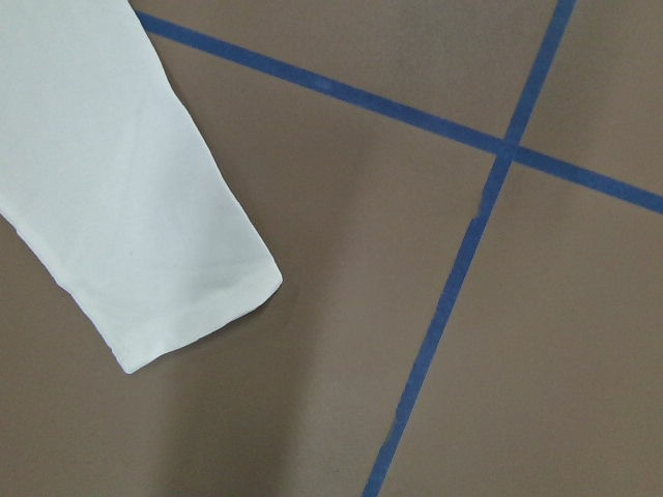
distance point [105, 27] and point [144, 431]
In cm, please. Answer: about 26.7 centimeters
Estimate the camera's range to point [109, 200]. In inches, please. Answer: about 12.3 inches
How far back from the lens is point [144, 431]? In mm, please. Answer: about 327 millimeters
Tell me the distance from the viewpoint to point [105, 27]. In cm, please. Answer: about 30.3 centimeters
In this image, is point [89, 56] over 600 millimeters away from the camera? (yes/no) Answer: no
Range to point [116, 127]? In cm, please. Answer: about 30.8 centimeters
